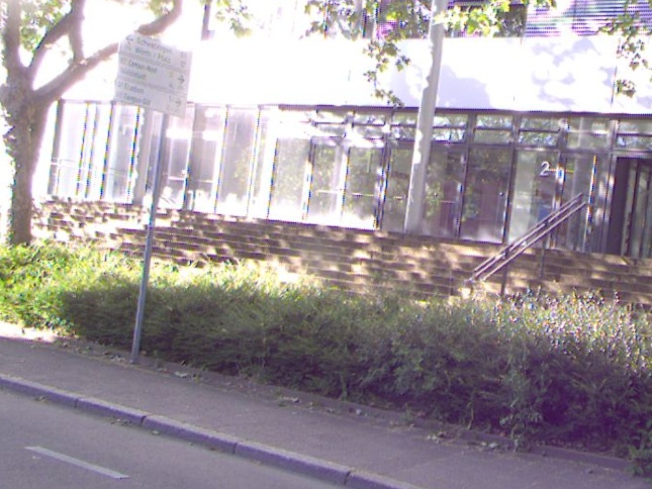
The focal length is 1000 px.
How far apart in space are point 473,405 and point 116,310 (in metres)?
5.07

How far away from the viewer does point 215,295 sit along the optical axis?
39.8ft

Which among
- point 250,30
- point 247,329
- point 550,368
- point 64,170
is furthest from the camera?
point 64,170

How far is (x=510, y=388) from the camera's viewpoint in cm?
871

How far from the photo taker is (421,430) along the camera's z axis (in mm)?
9318

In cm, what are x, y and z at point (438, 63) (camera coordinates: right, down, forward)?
(234, -357, 2045)

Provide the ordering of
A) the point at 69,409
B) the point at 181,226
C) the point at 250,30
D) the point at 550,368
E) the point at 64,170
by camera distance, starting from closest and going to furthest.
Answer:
1. the point at 550,368
2. the point at 69,409
3. the point at 250,30
4. the point at 181,226
5. the point at 64,170

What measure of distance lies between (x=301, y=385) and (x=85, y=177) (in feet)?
85.9

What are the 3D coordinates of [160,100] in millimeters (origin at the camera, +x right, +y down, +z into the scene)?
(-1822, -1548, 11499)

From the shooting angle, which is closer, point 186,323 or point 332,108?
point 186,323

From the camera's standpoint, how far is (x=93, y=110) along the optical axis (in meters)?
35.2

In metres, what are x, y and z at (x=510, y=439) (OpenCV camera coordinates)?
(1.67, 1.69, 8.81)

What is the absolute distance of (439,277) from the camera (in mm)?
17755

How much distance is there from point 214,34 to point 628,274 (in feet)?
57.1

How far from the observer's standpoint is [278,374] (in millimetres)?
10724

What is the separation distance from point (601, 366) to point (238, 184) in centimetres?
3263

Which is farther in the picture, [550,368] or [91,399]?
[91,399]

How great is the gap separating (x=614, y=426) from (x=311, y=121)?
19834mm

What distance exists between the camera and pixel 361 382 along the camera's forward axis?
391 inches

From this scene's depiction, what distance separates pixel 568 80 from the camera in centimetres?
2270

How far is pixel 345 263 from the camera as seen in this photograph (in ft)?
63.9

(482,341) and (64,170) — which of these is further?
(64,170)

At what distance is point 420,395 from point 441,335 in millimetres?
627
